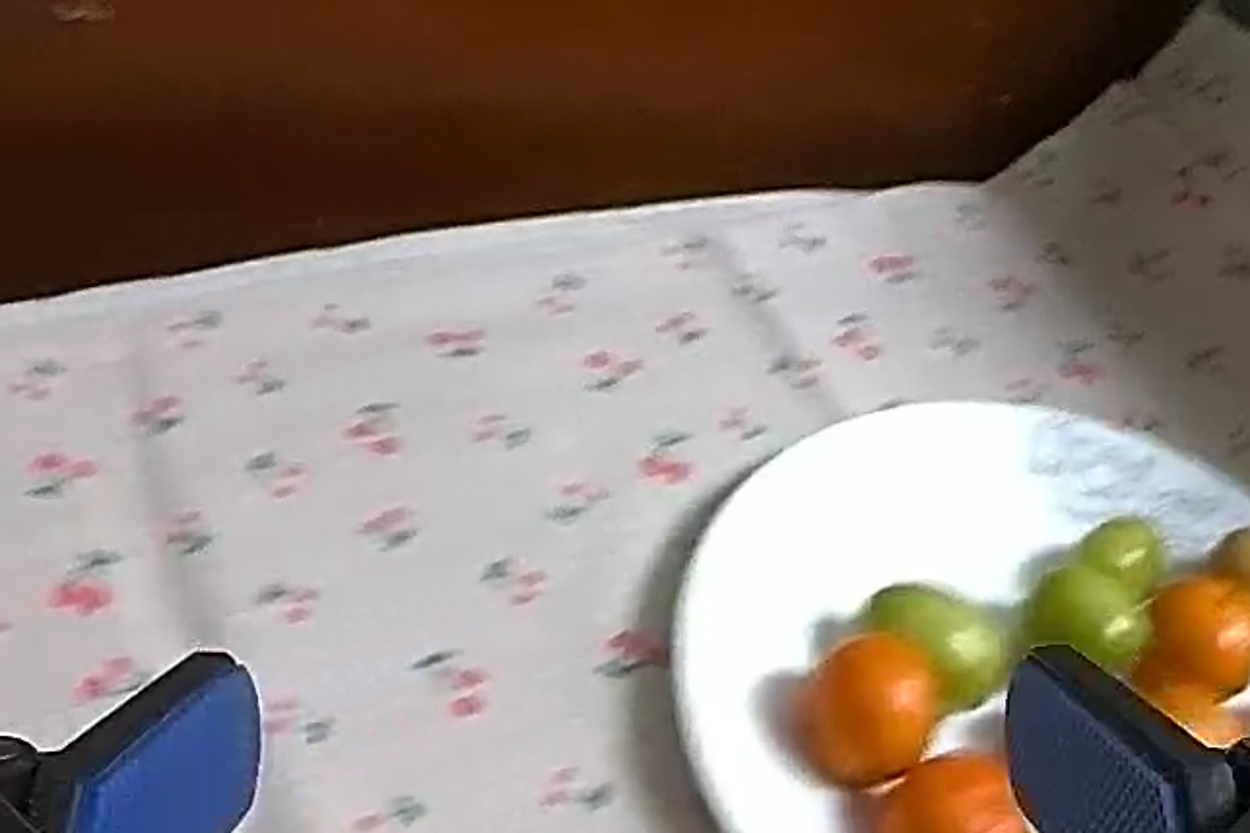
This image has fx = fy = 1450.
A vertical partition drawn in the image halfway between the orange at x=866, y=713 and the green fruit at x=1082, y=608 splits the picture in two. Which part holds the orange at x=866, y=713: right or left?
left
Reading across the image the way English is read, which one comes earlier, the green fruit at x=1082, y=608 or the orange at x=866, y=713?
the orange
After a pan to centre the white plate at x=952, y=494 that goes twice as far as needed, on which side of centre does the white plate at x=952, y=494 end up, left or right?
left
If the white plate at x=952, y=494 gets towed away from the middle of the image, which side goes last, left or right?
left
